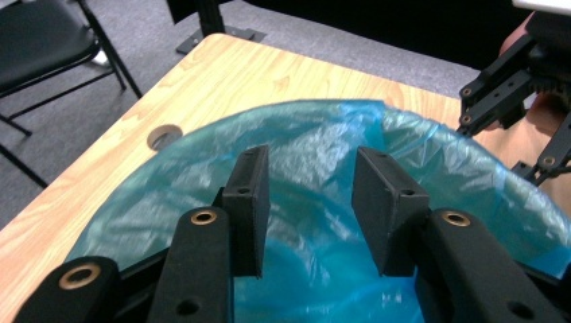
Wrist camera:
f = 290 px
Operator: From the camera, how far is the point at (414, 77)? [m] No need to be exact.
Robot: The point at (414, 77) has a depth from the camera of 1.32m.
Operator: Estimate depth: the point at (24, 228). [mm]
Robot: Along the camera's viewing axis, the point at (24, 228) is 333mm out.
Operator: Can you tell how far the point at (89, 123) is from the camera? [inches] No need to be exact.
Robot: From where the picture was taken, the point at (89, 123) is about 48in away.
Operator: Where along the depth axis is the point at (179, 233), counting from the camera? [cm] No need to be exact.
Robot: The distance between the lens and the point at (179, 233) is 6cm.
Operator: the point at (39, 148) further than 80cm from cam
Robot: yes
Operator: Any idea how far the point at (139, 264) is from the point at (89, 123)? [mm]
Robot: The straight-line distance between the point at (139, 264) and the point at (89, 123) is 1410mm.
